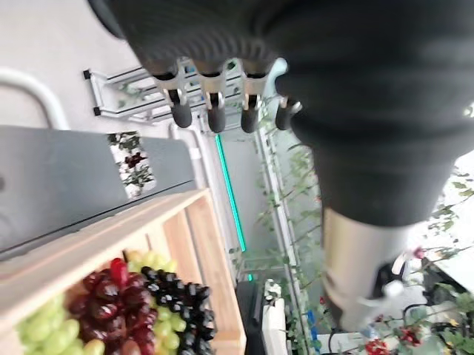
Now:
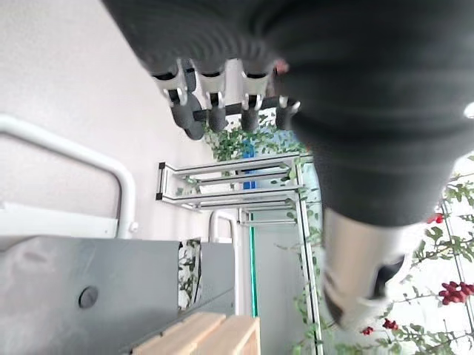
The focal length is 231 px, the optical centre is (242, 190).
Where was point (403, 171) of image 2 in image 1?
on the gripper
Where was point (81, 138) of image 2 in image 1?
out of view
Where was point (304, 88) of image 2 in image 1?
on the gripper
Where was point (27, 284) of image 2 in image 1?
out of view
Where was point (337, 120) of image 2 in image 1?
on the gripper
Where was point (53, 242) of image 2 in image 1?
out of view
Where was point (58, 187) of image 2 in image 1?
out of view
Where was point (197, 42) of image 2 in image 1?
on the gripper
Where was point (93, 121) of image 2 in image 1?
out of view
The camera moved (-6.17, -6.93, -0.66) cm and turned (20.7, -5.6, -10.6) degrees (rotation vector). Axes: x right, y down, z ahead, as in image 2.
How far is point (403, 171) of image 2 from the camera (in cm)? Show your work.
In image 1: it moves with the camera, so can't triangulate
Depth by eye ≈ 6.1 cm
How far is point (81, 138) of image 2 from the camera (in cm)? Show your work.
In image 1: out of view, so can't triangulate
Depth by eye ≈ 67.0 cm
